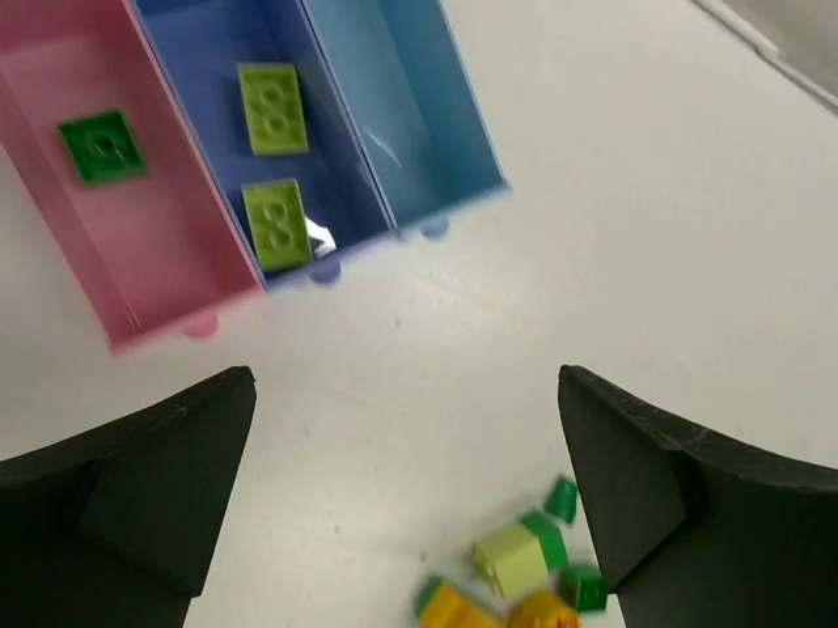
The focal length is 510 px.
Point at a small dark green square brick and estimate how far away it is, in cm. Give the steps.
Location: (100, 140)
Endpoints: (89, 117), (117, 179)
Size in pixels = √((117 - 89)² + (179 - 117)²) = 68 px
Actual size ≈ 3.4 cm
Distance from the camera = focal length · actual size / size in pixels = 510 · 3.4 / 68 = 25.5 cm
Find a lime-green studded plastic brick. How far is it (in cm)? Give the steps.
Location: (269, 84)
Endpoints: (267, 65), (279, 153)
Size in pixels = √((279 - 267)² + (153 - 65)²) = 89 px
Actual size ≈ 5.0 cm
Distance from the camera = focal length · actual size / size in pixels = 510 · 5.0 / 89 = 28.7 cm
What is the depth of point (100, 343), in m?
0.292
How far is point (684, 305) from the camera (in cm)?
44.7
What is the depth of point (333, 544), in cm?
34.8
